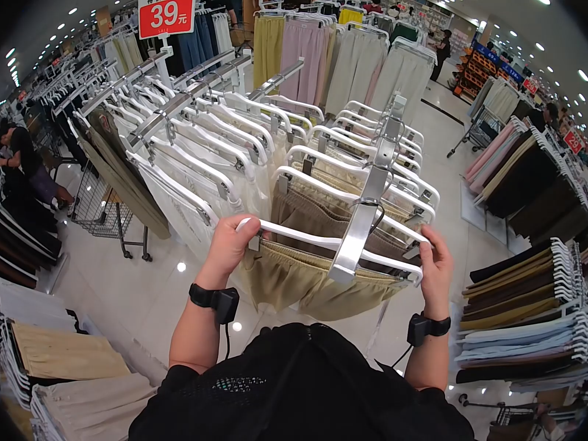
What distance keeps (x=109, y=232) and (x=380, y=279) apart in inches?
59.49

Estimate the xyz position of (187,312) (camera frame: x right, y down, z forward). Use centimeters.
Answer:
(-19.7, 16.8, 36.0)

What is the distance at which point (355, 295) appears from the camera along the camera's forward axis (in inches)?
21.17

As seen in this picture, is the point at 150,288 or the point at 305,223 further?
the point at 150,288

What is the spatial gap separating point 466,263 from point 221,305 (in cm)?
221.3

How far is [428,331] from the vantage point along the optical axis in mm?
344

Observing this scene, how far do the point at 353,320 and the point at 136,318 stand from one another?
1.70 meters

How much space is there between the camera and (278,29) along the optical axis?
1445mm

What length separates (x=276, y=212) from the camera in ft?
1.81

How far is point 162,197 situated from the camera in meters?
0.54

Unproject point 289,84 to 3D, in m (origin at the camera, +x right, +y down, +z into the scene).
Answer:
(-0.043, -1.239, 1.786)

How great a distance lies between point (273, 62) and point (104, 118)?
1.67 metres

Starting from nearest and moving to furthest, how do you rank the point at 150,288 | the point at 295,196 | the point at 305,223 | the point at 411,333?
1. the point at 411,333
2. the point at 295,196
3. the point at 305,223
4. the point at 150,288

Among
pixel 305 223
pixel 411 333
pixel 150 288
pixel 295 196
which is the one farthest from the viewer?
pixel 150 288

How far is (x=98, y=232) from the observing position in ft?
3.48

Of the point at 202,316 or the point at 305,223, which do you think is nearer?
the point at 202,316

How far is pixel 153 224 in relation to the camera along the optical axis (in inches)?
45.84

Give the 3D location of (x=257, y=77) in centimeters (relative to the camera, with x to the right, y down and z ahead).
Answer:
(-38.6, -148.9, 199.6)

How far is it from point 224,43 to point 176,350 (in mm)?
3160

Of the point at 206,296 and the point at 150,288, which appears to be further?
the point at 150,288

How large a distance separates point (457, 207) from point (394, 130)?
7.454 feet

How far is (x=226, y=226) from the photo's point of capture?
1.210 ft

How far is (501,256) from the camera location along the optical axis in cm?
169.5
